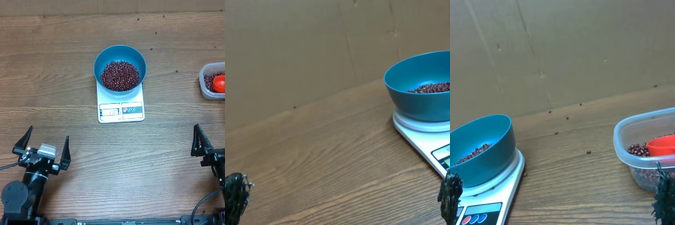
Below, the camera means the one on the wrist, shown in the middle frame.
The bowl at (440, 84) lies roughly 0.357 m from the fingertips.
